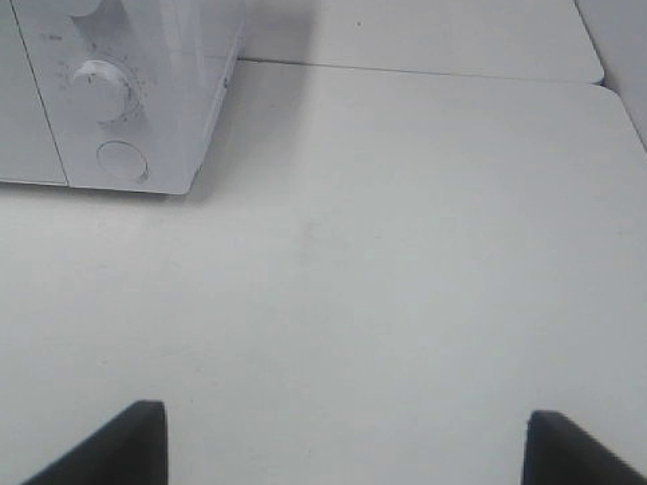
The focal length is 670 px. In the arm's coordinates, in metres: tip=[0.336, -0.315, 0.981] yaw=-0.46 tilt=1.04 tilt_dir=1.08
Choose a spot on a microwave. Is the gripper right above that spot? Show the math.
Microwave: pixel (63, 82)
Where the gripper would land: below the image
Offset right in the image ≈ -0.179 m
Offset up in the image ≈ 0.340 m
Image right, in the arm's axes = (cos(yaw), sin(yaw)) = (cos(-0.46), sin(-0.46)) = (0.896, -0.444)
Image up, in the arm's axes = (-sin(yaw), cos(yaw)) = (0.444, 0.896)
Move = offset right × image right + offset up × image up = -0.179 × (0.896, -0.444) + 0.340 × (0.444, 0.896) = (-0.009, 0.384) m
New position = tip + move = (0.336, -0.315) + (-0.009, 0.384) = (0.327, 0.069) m
Distance to move = √((-0.009)² + 0.384²) = 0.384 m
Lined up (within 0.02 m)? 0.384 ≥ 0.02, so no
